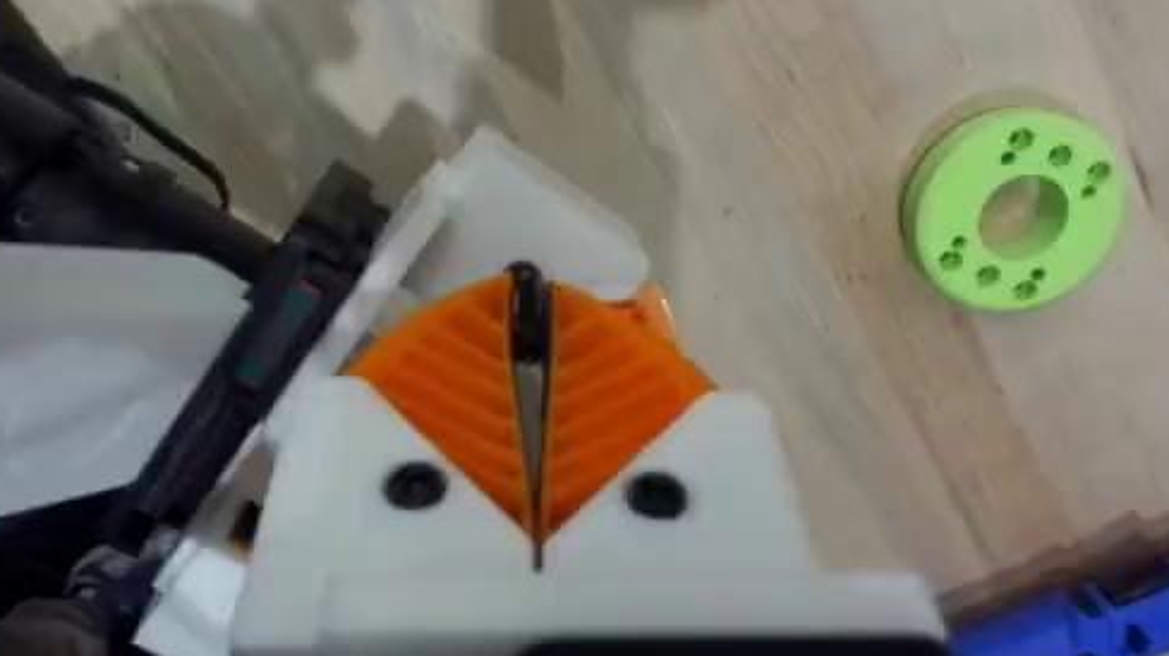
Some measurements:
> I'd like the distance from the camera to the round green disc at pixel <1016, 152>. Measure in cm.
36.5 centimetres
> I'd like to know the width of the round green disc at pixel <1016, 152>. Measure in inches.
3.6 inches
